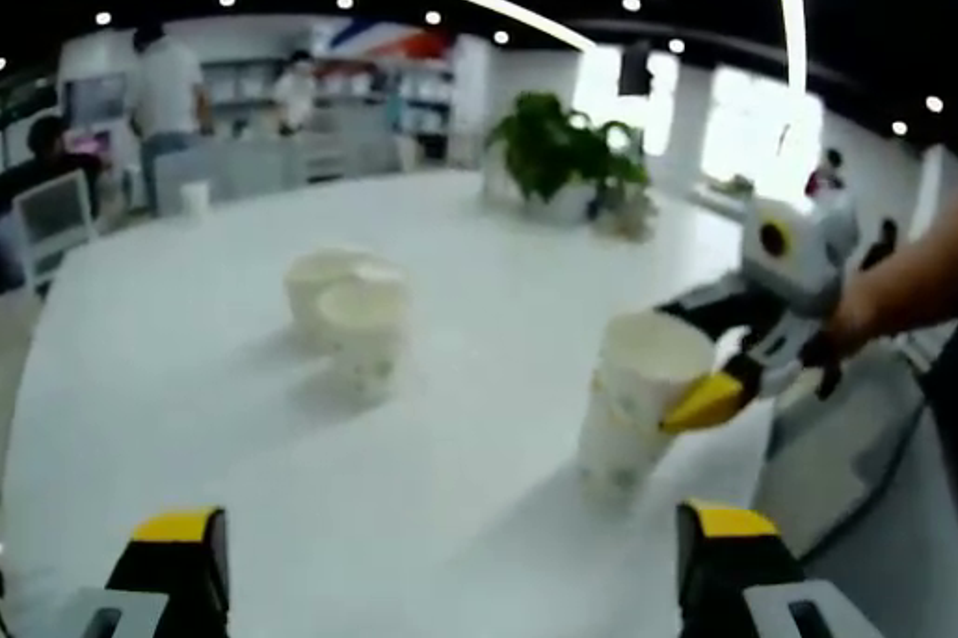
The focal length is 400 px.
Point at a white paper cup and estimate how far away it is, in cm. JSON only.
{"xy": [361, 311], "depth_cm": 30.2}
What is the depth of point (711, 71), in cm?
329.9
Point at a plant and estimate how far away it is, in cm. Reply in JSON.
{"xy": [553, 149], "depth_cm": 74.3}
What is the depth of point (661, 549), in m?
0.215
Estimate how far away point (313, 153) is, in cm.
257.0
